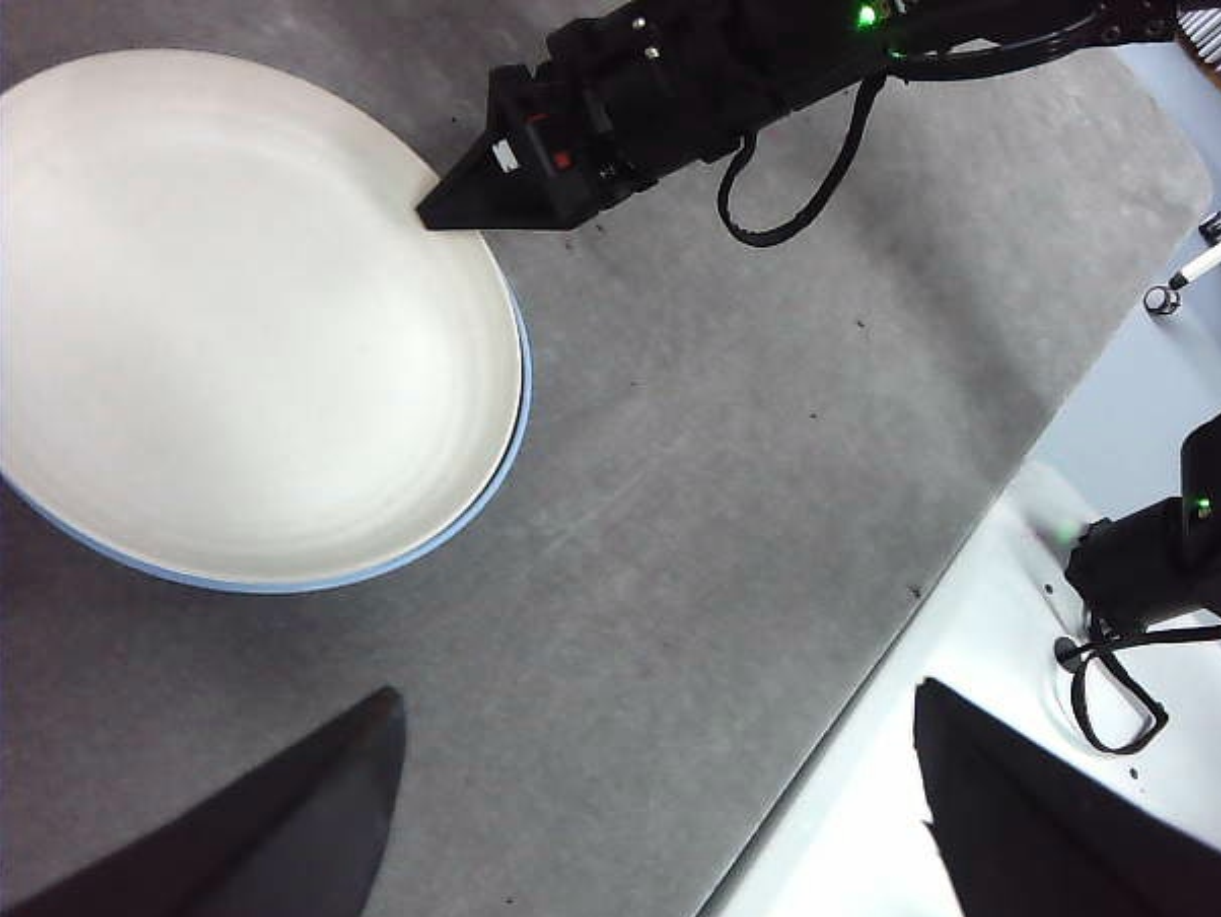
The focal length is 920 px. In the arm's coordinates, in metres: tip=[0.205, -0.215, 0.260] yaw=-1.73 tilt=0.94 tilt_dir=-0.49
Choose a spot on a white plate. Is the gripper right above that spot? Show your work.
White plate: pixel (244, 305)
Where the gripper would land: (383, 892)
Gap right in the image ≈ -0.085 m
Gap up in the image ≈ 0.189 m
Image right, in the arm's axes = (cos(yaw), sin(yaw)) = (cos(-1.73), sin(-1.73)) = (-0.159, -0.987)
Image up, in the arm's axes = (-sin(yaw), cos(yaw)) = (0.987, -0.159)
Move = gap right * image right + gap up * image up = -0.085 * (-0.159, -0.987) + 0.189 * (0.987, -0.159) = (0.200, 0.054) m
Goal = tip + move = (0.205, -0.215) + (0.200, 0.054) = (0.405, -0.161) m
Distance to move = sqrt(0.200^2 + 0.054^2) = 0.207 m
Lined up (within 0.02 m)? 0.207 >= 0.02, so no
